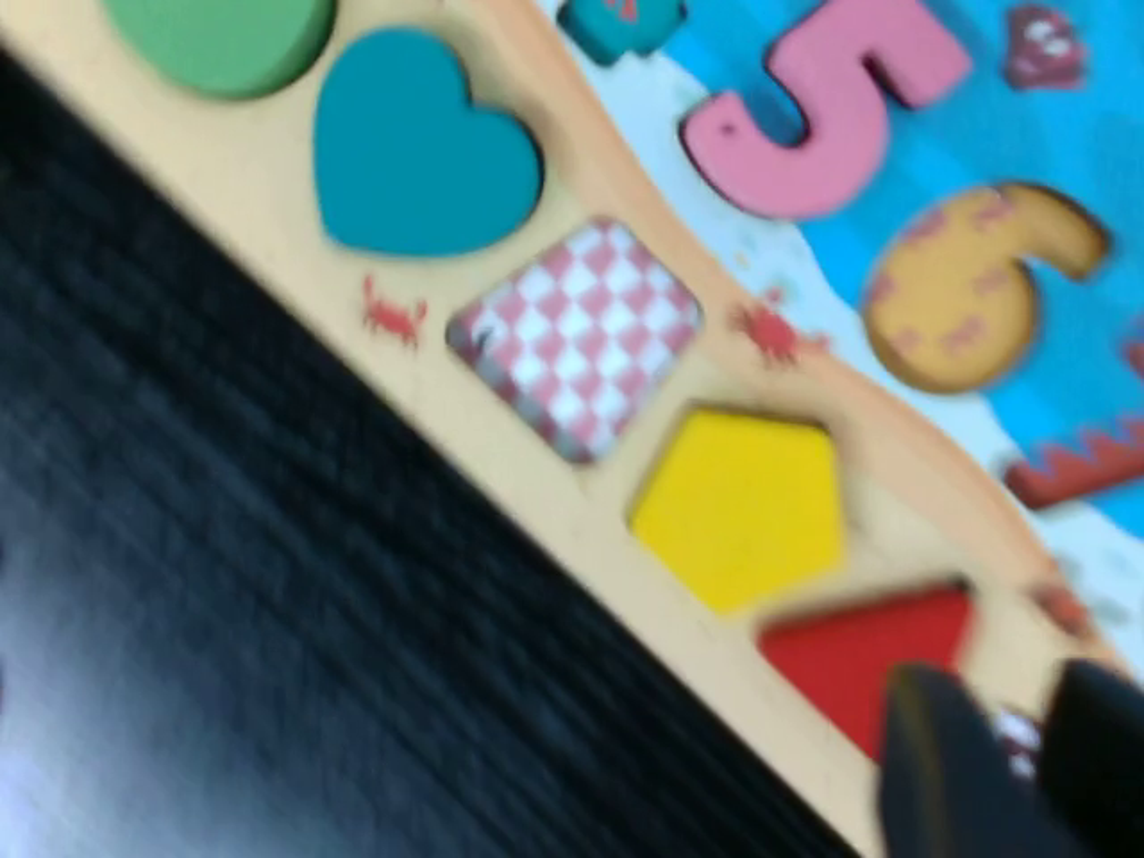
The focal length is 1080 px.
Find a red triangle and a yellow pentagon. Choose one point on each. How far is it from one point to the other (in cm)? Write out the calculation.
Red triangle: pixel (860, 653), depth: about 19.2 cm
Yellow pentagon: pixel (742, 510), depth: about 18.7 cm
Difference across the image: about 3.3 cm
Depth difference = 19.2 - 18.7 = 0.5 cm
Straight-line distance = sqrt(difference across the image^2 + depth difference^2) = sqrt(3.3^2 + 0.5^2) = 3.3 cm
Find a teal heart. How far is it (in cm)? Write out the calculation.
Pixel: (419, 152)
Opposite edges: (313, 143), (537, 143)
Size in the image = 537 - 313 = 224 px
True size: about 3.6 cm
Depth = focal length * true size / size in the image = 1080 * 3.6 / 224 = 17.4 cm
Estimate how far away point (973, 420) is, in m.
0.19
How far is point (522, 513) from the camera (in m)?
0.19
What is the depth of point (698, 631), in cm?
19.4
